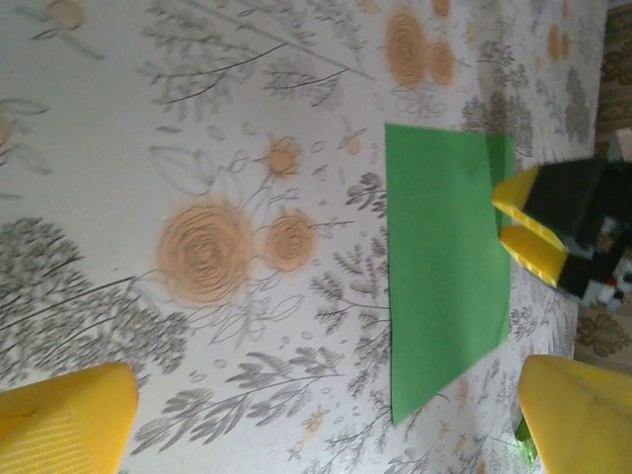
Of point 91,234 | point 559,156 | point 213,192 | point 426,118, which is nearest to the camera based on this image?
point 91,234

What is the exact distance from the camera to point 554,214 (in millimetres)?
239

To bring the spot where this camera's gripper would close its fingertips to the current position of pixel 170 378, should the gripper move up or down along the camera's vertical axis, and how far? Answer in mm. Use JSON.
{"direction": "down", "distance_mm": 19}

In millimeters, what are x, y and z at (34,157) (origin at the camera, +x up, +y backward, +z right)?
(24, -112, -84)

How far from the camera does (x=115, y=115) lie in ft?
0.413

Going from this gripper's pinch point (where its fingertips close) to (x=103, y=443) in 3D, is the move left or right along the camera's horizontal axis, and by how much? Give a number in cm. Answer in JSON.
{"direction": "left", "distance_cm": 4.8}

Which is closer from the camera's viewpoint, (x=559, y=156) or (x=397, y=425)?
(x=397, y=425)

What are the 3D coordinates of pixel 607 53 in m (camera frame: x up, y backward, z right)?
(0.288, -0.598, 0.452)

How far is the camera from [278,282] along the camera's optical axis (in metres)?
0.178

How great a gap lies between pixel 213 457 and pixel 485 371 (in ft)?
0.903

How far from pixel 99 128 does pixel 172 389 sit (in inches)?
3.84

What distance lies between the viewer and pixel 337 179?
0.199 metres

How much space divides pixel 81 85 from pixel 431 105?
0.205 metres

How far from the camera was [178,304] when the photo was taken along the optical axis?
5.75 inches

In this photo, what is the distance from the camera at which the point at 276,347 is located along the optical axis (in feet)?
0.591

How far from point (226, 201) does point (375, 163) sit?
9.8 centimetres

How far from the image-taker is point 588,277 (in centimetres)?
30.3

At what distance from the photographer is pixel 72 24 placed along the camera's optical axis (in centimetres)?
11.6

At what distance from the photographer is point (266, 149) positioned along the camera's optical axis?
168 millimetres

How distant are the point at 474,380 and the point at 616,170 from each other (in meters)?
0.200

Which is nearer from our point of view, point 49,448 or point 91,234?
point 49,448

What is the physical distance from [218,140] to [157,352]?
0.084m

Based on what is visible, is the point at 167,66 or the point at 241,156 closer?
the point at 167,66

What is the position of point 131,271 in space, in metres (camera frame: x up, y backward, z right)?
(-0.012, -0.133, -0.065)

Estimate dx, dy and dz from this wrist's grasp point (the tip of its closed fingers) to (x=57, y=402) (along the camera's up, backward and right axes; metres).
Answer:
(0.003, 0.022, -0.051)

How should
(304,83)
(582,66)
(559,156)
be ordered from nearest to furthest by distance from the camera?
1. (304,83)
2. (559,156)
3. (582,66)

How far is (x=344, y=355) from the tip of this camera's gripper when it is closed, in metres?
0.125
